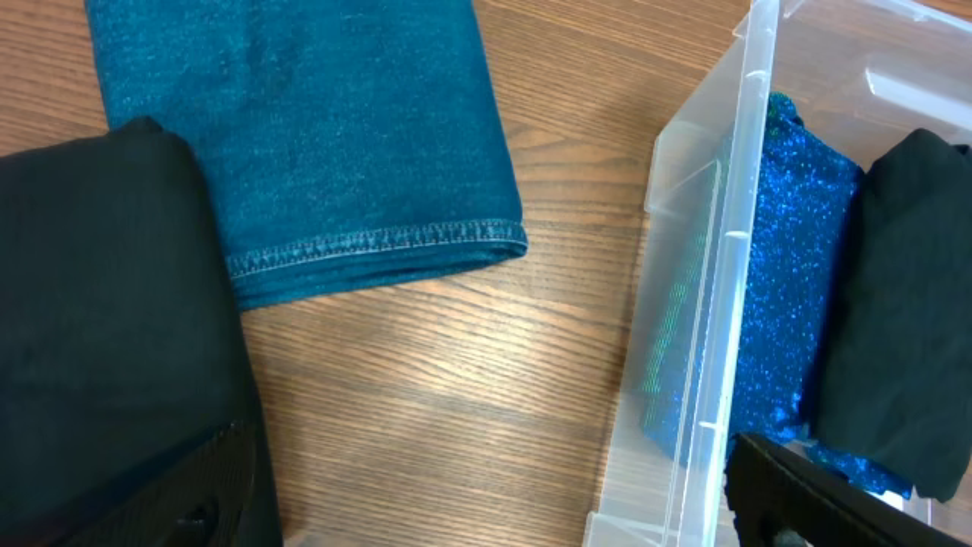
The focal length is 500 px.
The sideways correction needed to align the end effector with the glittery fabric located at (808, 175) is 20 centimeters to the right.
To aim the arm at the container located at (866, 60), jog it 21 centimeters to the right and 6 centimeters up.
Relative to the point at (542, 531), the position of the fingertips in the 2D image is higher.
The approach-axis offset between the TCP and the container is 23 centimeters.
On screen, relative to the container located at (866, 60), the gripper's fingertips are lower.
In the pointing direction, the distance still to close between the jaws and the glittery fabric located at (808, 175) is 23 centimeters.
